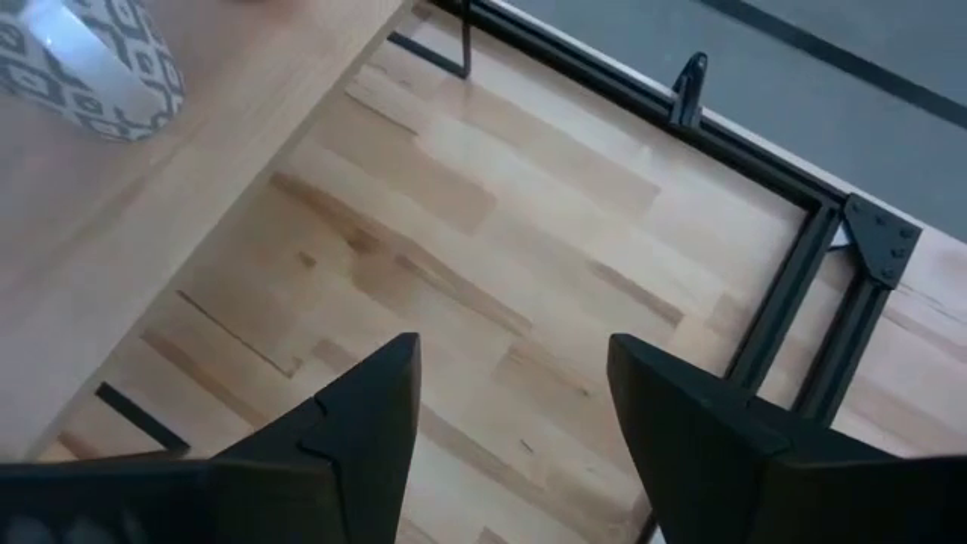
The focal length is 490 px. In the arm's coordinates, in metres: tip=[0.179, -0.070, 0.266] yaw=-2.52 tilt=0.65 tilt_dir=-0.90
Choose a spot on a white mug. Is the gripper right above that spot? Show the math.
White mug: pixel (85, 55)
Where the gripper would land: (511, 402)
Offset right in the image ≈ -0.170 m
Offset up in the image ≈ 0.124 m
Image right, in the arm's axes = (cos(yaw), sin(yaw)) = (cos(-2.52), sin(-2.52)) = (-0.813, -0.582)
Image up, in the arm's axes = (-sin(yaw), cos(yaw)) = (0.582, -0.813)
Move = offset right × image right + offset up × image up = -0.170 × (-0.813, -0.582) + 0.124 × (0.582, -0.813) = (0.210, -0.002) m
New position = tip + move = (0.179, -0.070) + (0.210, -0.002) = (0.389, -0.072) m
Distance to move = √(0.210² + (-0.002)²) = 0.210 m
Lined up (within 0.02 m)? 0.210 ≥ 0.02, so no
